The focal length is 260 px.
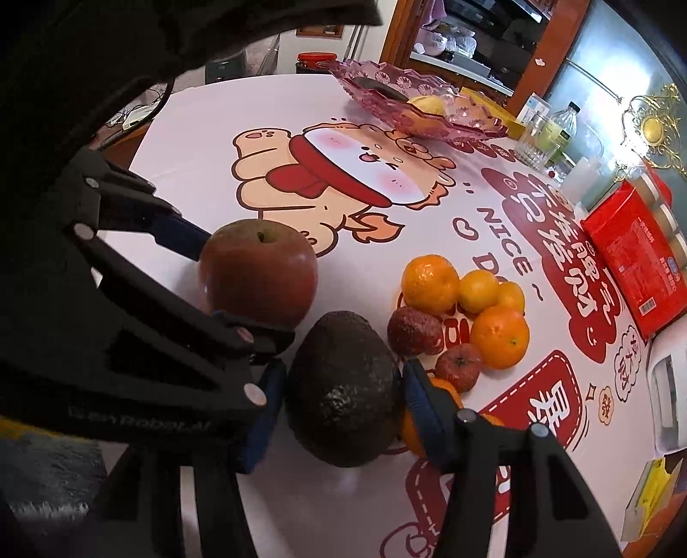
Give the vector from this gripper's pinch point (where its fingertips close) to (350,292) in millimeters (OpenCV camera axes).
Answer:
(3, -38, 49)

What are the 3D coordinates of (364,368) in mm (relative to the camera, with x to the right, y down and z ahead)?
(8, 29, 102)

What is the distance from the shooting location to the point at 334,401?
0.093m

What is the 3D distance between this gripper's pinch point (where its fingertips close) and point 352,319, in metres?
0.025

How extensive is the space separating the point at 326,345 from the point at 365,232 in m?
0.122

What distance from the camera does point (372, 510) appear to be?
0.115 meters

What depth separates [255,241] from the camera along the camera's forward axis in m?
0.118

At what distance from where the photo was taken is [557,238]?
0.287 meters

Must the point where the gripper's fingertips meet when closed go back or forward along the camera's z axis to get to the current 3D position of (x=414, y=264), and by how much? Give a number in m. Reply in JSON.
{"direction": "forward", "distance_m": 0.038}

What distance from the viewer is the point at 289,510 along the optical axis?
0.355 feet

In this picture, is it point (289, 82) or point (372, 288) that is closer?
point (372, 288)

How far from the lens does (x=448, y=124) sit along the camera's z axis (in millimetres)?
220

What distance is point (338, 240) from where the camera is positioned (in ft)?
0.650

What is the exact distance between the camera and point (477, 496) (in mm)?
42

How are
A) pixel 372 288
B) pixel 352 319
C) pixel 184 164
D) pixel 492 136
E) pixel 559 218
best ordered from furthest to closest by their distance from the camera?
pixel 559 218
pixel 492 136
pixel 184 164
pixel 372 288
pixel 352 319

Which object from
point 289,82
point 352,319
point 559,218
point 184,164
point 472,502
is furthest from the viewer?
point 289,82

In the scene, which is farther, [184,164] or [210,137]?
[210,137]

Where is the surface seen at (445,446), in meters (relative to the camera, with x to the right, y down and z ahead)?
(0.030, 0.044, 0.064)

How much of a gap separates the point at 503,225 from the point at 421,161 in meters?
0.125

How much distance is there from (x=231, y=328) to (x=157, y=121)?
41.6cm

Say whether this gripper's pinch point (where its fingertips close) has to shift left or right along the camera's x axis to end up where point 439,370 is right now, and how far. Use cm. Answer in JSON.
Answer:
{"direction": "right", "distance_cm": 5.7}

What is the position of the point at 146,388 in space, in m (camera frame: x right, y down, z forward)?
(-0.039, 0.018, 0.039)

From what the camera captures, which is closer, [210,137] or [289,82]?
[210,137]

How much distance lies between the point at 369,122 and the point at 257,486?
0.414 metres

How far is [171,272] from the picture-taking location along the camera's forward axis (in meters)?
0.160

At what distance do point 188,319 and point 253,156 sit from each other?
23.1 cm

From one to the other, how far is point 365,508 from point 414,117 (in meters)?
0.341
